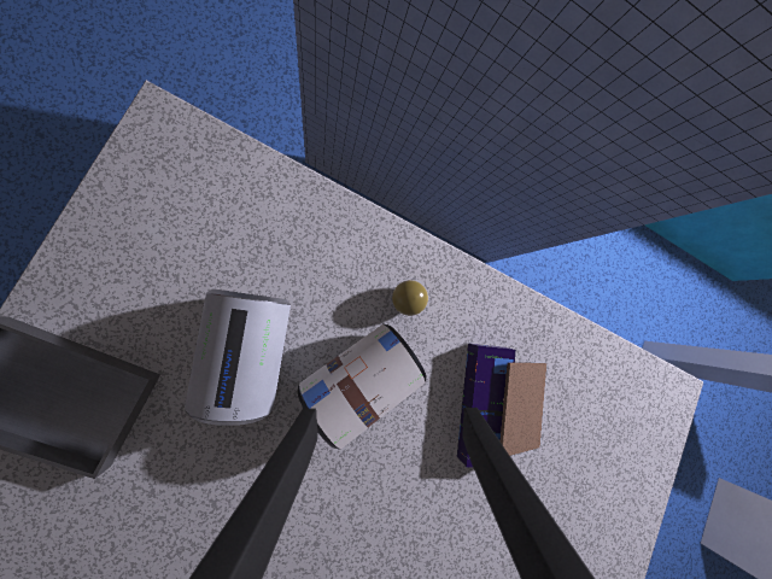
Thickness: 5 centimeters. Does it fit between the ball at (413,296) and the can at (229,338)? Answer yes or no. Yes.
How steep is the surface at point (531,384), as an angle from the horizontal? 23 deg.
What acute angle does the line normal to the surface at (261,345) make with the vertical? 35 deg.
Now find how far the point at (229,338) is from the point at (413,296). 18 centimeters.
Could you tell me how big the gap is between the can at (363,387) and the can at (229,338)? 2 centimeters.
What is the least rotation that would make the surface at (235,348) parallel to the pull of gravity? 86 deg.
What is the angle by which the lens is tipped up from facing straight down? 13 deg.
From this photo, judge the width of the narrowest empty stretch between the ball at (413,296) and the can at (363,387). 2 centimeters.
